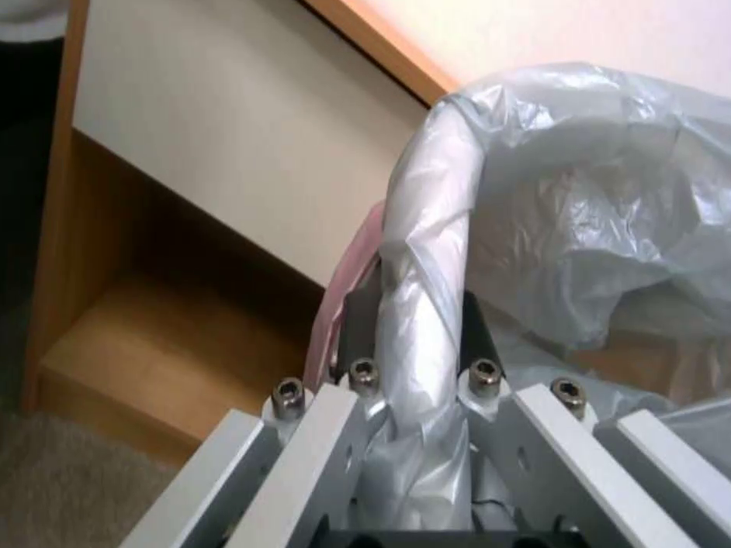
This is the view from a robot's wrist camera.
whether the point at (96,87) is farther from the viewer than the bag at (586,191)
yes

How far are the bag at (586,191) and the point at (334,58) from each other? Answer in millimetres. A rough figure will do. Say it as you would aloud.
one hundred seventy-nine millimetres

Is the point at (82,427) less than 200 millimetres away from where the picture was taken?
no

